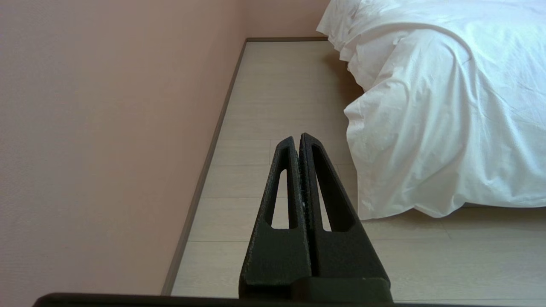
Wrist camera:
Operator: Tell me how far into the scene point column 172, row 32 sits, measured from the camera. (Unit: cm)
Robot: 83.3 centimetres
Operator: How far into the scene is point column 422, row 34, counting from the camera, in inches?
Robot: 30.0 inches
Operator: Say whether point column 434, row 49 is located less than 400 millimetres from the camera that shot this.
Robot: no
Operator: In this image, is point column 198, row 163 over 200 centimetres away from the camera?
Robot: no
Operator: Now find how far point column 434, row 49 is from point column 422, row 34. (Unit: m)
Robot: 0.081 metres
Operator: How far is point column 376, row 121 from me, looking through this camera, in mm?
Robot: 748 millimetres
